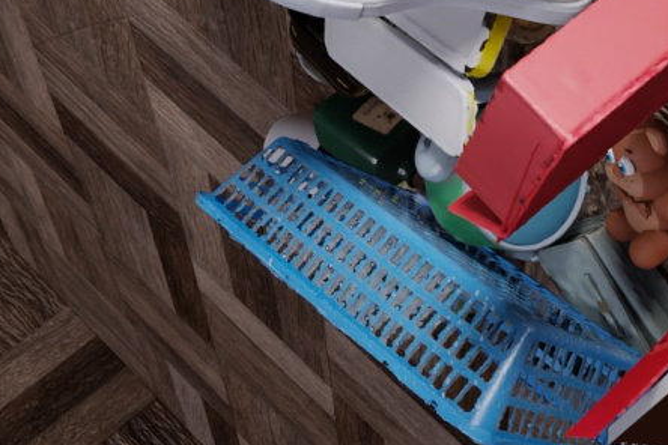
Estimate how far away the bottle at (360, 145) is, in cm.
131.5
